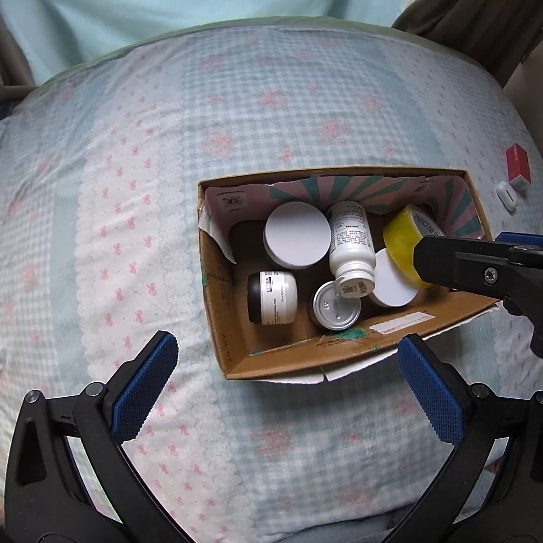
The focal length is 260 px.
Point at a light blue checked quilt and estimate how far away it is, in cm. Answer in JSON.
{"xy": [86, 263], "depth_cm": 28.3}
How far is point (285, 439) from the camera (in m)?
0.263
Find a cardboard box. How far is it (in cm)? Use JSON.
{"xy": [301, 352], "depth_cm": 23.1}
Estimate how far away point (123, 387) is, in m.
0.069
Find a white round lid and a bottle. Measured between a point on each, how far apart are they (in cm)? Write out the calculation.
White round lid: at (297, 237), depth ≈ 26.4 cm
Bottle: at (351, 250), depth ≈ 25.2 cm
Offset in the image plane ≈ 5.5 cm
Depth offset = 26.4 − 25.2 = 1.2 cm
Distance = √(offset in the image plane² + depth offset²) = √(5.5² + 1.2²) = 5.6 cm
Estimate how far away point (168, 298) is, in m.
0.289
